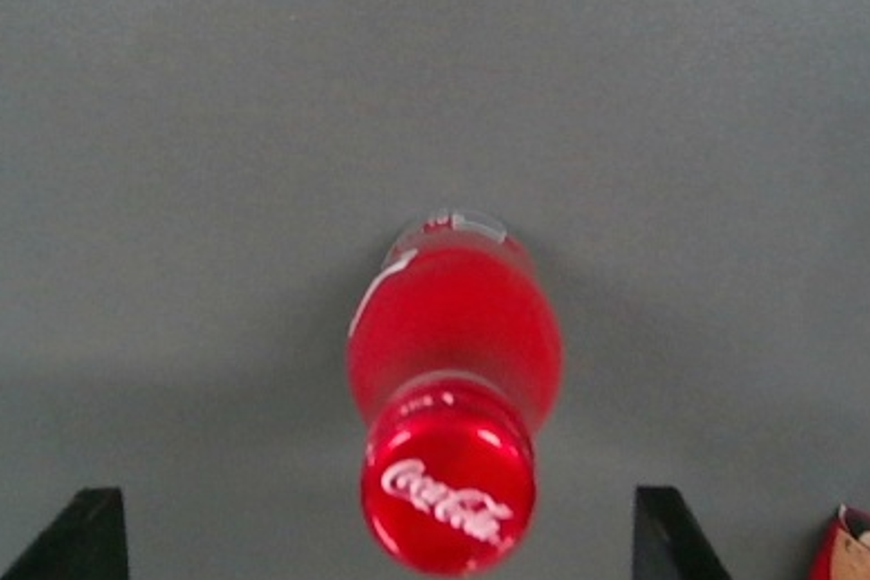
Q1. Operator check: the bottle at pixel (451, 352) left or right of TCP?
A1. Right

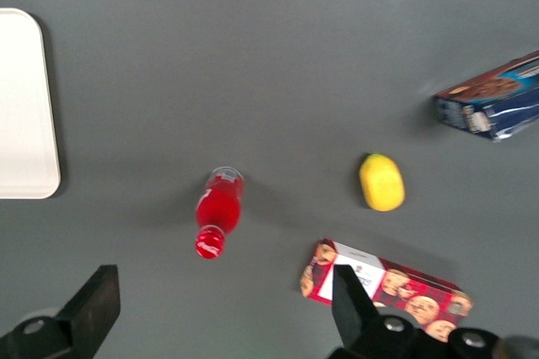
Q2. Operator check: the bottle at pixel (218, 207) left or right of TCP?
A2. Left

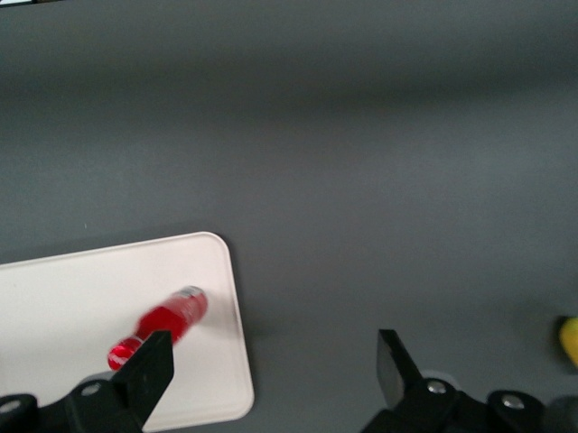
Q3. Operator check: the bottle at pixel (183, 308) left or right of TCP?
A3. Left

